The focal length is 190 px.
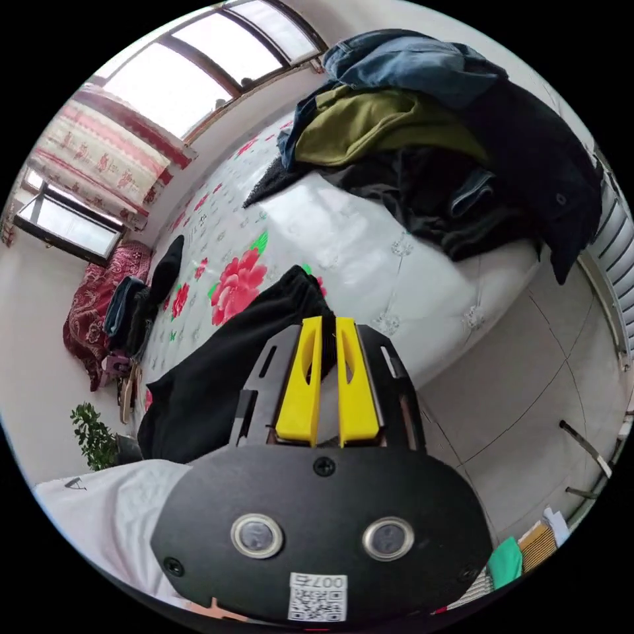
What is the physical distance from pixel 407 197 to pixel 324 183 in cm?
25.1

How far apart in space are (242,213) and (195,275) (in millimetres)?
273

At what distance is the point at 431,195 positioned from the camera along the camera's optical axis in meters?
0.192

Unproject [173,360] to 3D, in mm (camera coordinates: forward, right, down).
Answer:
(518, -496, 121)

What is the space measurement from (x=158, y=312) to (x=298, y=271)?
0.896 metres

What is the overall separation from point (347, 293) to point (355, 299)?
18mm

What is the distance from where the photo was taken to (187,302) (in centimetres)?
55.5

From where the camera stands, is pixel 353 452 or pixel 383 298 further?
pixel 383 298

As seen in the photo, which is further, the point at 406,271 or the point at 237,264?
the point at 237,264

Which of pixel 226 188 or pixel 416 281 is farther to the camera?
pixel 226 188

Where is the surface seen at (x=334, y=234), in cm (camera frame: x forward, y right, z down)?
(31.6, 3.0, -16.5)

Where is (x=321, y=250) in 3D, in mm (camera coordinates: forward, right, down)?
(320, 6, -134)

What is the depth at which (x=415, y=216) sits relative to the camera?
0.227m

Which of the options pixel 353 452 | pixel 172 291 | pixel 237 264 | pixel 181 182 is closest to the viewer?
pixel 353 452

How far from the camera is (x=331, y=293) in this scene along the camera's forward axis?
0.286 meters

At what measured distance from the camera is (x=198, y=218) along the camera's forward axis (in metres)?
0.797

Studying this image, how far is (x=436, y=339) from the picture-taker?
8.03 inches

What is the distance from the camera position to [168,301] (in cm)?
67.9

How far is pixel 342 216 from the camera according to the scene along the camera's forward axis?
1.048ft

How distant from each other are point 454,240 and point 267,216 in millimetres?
441

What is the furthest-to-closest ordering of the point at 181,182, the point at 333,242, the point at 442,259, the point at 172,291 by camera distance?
the point at 181,182 > the point at 172,291 > the point at 333,242 > the point at 442,259

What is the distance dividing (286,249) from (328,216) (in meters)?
0.108

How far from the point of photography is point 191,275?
60.0 cm
